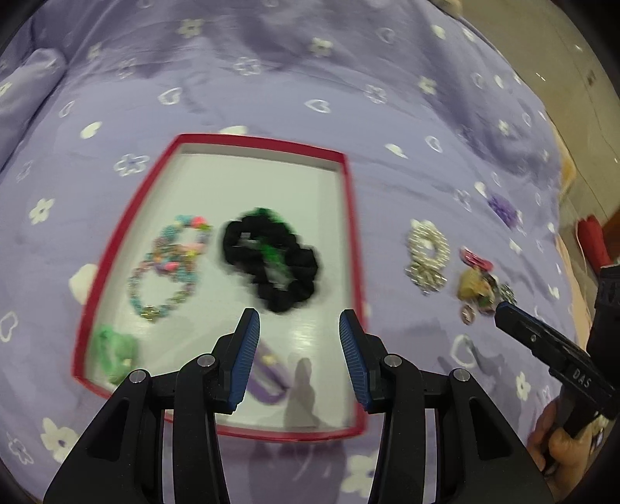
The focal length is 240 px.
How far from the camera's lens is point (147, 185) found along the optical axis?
0.203m

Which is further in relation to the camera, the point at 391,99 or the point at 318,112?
the point at 391,99

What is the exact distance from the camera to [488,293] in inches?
8.62

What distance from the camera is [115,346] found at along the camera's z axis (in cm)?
13.1

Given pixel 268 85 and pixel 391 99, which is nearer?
pixel 268 85

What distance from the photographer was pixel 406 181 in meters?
0.304

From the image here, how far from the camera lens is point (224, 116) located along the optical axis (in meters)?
0.293

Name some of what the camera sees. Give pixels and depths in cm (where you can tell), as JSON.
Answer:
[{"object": "red-rimmed tray", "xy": [353, 240], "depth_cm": 20.9}, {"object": "purple bedspread", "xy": [271, 78], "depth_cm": 32.4}, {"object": "colourful bead bracelet", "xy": [167, 268]}, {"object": "black scrunchie", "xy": [279, 264], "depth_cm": 18.8}]

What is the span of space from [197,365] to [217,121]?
324 millimetres

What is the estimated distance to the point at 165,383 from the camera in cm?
6.5

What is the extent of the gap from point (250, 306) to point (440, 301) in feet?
0.632

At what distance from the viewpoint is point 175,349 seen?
0.155m

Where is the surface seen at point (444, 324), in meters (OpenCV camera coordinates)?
(0.150, 0.071, 0.207)

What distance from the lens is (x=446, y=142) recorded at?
39.8 centimetres

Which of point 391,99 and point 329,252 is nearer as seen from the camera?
point 329,252

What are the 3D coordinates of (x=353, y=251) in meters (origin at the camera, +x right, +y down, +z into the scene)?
(0.047, -0.004, 0.203)

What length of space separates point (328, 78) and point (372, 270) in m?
0.359

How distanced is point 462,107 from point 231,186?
528 millimetres
